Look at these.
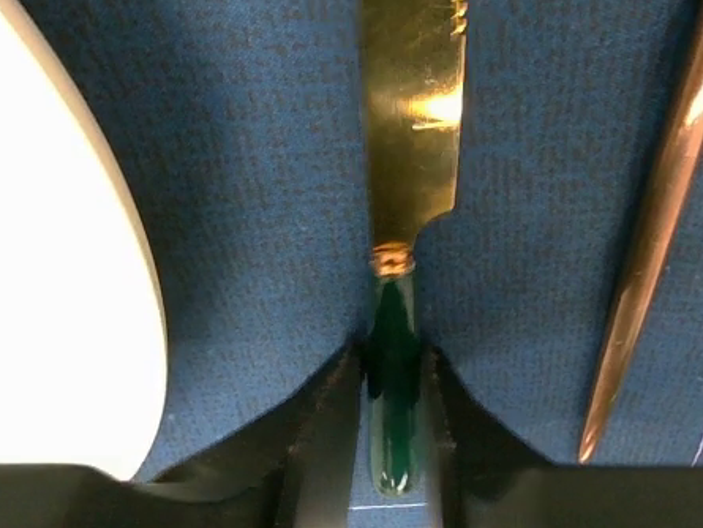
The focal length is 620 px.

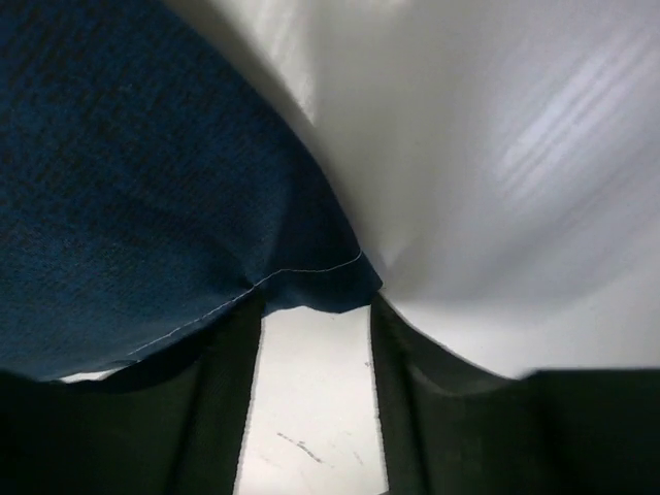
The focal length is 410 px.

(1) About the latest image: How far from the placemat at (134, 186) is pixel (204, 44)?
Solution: 50 millimeters
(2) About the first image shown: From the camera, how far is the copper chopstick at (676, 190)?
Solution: 107 millimeters
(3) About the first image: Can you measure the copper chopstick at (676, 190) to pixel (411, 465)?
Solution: 95 millimeters
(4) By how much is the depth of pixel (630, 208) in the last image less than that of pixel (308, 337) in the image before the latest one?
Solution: 37 millimeters
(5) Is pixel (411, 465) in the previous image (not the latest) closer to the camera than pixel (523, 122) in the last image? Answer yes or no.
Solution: no
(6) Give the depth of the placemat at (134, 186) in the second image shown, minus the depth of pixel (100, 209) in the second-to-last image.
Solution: 29 millimeters
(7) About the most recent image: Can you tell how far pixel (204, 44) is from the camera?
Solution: 101 millimeters
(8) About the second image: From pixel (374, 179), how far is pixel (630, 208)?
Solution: 68 millimeters
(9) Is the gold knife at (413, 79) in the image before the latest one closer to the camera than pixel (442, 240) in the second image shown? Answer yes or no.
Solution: yes
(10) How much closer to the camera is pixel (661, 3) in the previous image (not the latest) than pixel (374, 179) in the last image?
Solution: 28 millimeters
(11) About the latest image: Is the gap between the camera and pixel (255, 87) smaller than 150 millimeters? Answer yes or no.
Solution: yes
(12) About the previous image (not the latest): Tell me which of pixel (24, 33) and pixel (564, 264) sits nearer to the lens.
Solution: pixel (24, 33)
